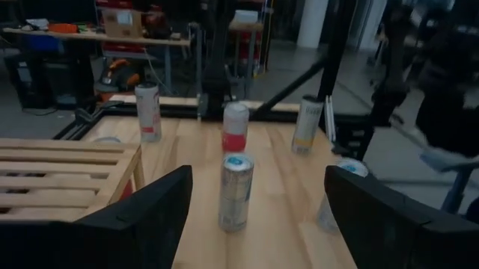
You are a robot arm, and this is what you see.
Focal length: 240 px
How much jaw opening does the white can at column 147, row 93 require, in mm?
55 mm
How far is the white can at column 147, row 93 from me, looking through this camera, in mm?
601 mm
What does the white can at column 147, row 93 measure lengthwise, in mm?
163 mm
